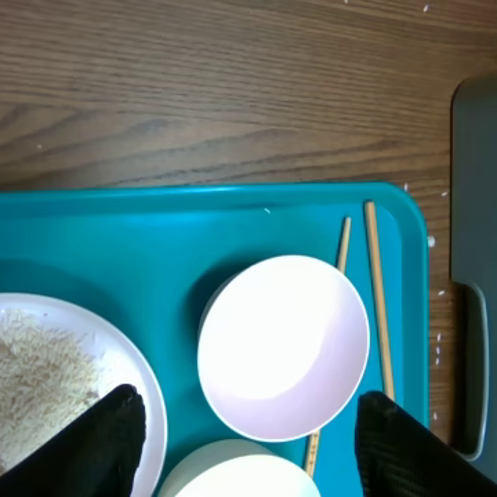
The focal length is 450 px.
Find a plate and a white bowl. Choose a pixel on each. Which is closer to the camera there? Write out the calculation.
Plate: at (58, 315), depth: about 27.2 cm
White bowl: at (285, 325), depth: about 32.9 cm
Comparison: 27.2 < 32.9
Answer: plate
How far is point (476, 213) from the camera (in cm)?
36.0
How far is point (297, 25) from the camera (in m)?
0.323
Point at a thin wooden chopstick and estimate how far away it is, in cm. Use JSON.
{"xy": [312, 447], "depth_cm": 34.5}
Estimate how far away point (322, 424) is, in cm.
29.4
